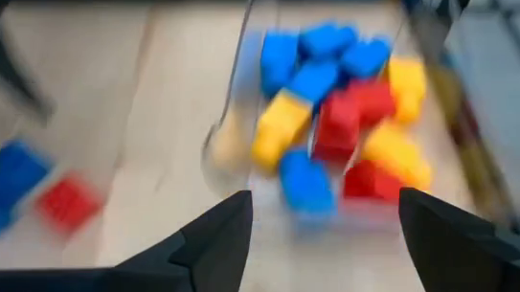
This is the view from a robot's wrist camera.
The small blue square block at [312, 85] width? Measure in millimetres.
Roughly 34 millimetres.
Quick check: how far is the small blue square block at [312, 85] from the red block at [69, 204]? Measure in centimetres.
21 centimetres or so.
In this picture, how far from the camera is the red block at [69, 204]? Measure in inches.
About 9 inches from the camera.
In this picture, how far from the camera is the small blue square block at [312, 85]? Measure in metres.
0.27 metres from the camera.
